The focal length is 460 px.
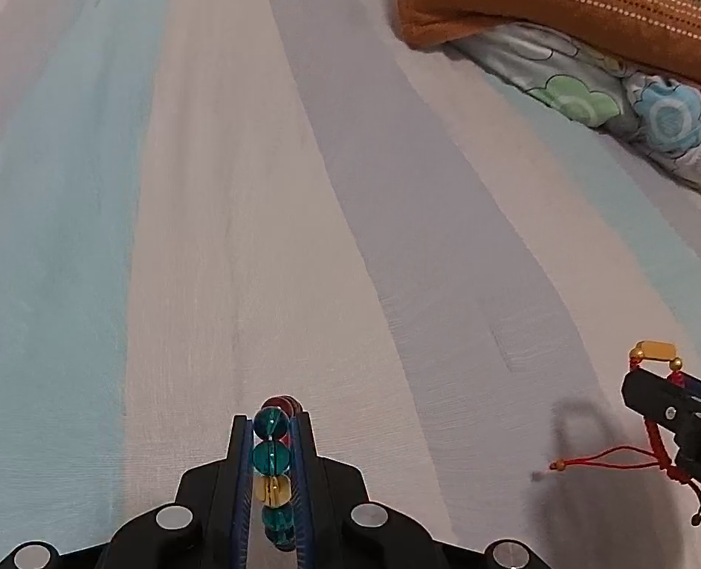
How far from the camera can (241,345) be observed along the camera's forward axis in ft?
0.775

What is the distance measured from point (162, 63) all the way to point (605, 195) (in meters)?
0.515

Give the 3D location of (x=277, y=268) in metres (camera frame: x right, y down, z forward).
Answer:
(-0.044, -0.010, 0.278)

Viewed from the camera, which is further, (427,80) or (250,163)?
(427,80)

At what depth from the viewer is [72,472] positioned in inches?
6.63

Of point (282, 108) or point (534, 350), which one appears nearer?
point (534, 350)

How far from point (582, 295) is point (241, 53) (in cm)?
43.5

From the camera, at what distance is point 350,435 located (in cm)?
21.4

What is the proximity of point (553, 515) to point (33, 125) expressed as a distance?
0.503 m

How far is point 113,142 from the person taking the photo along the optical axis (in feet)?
1.090

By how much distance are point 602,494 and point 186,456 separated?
0.764 feet

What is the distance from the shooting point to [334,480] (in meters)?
0.085

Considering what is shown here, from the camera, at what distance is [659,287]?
1.210ft

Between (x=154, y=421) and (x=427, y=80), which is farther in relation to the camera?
(x=427, y=80)

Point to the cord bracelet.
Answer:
(656, 350)

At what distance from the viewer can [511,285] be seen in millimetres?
314

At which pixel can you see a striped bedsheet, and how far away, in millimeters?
[198,207], 300 millimeters

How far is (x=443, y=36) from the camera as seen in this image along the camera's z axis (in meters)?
0.580

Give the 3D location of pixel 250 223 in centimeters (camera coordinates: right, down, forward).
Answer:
(-6.6, -4.2, 30.0)
